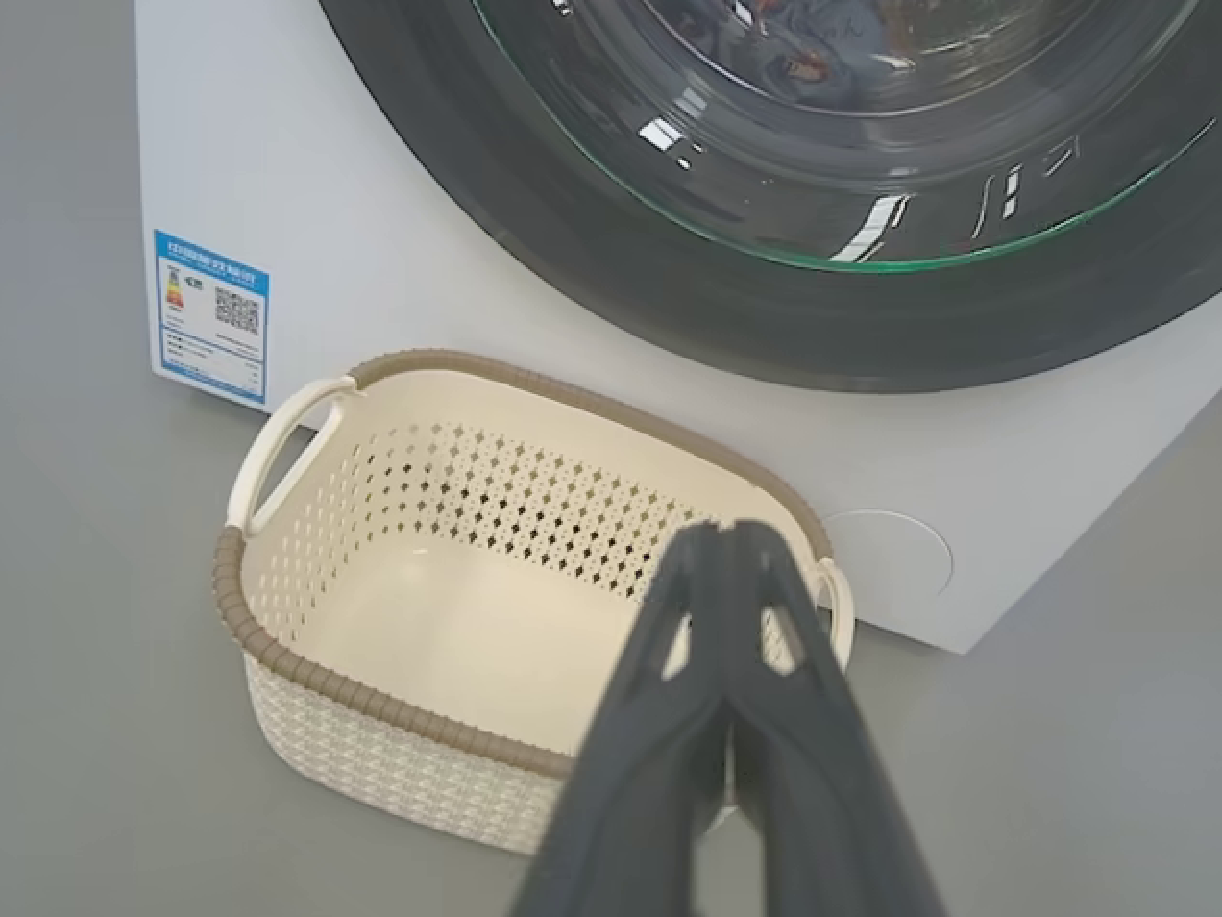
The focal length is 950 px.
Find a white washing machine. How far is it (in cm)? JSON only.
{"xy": [784, 68], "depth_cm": 49.3}
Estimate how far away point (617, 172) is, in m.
0.434
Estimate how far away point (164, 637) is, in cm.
48.7
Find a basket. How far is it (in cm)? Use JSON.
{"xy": [435, 568], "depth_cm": 58.2}
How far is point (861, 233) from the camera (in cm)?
44.5
